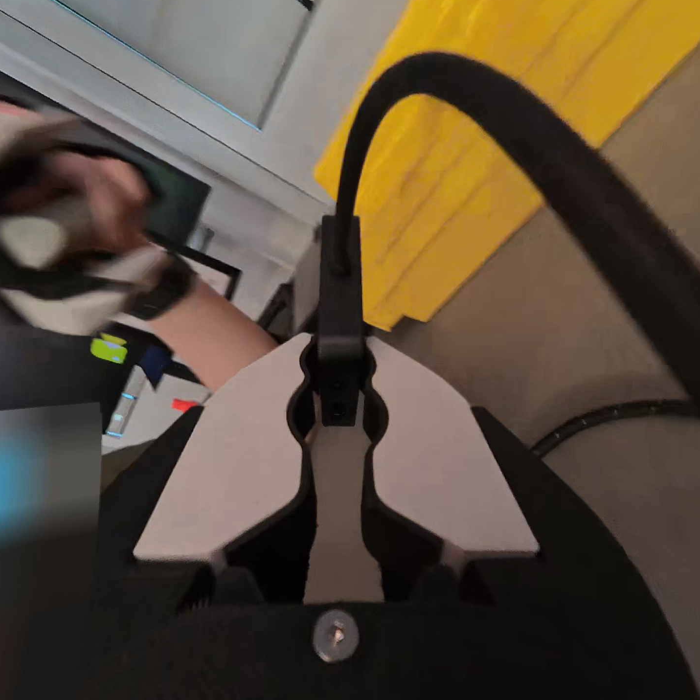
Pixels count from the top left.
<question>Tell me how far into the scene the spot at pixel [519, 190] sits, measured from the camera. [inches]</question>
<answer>10.4 inches</answer>
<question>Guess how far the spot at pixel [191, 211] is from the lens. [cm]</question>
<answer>136.8 centimetres</answer>
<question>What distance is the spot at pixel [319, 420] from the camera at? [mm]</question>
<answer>436 millimetres</answer>
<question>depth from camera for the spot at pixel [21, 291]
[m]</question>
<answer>0.181 metres</answer>
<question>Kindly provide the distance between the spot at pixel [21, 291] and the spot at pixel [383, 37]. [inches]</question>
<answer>109.9 inches</answer>
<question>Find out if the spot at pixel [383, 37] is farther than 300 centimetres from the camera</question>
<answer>No</answer>
